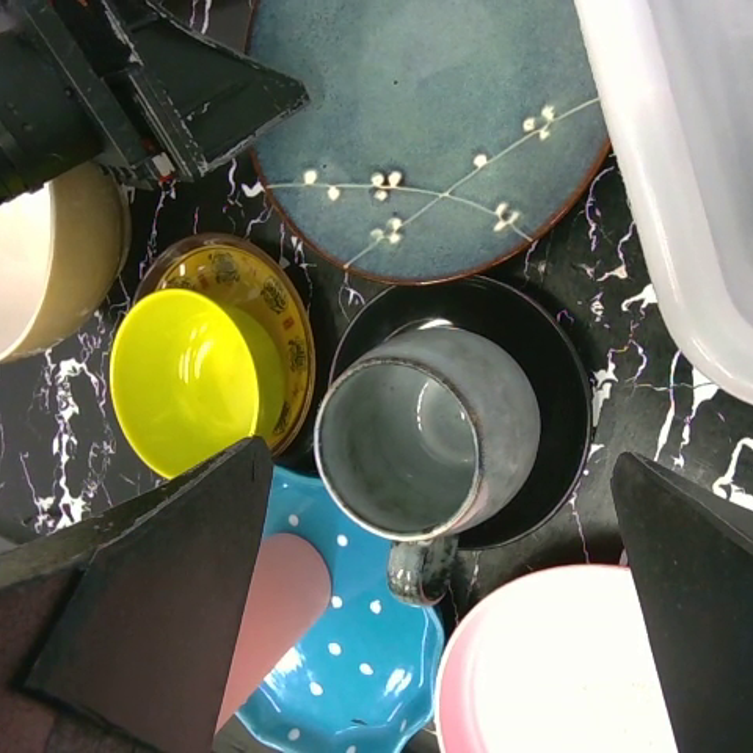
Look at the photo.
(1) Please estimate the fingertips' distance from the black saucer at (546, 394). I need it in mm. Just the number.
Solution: 164
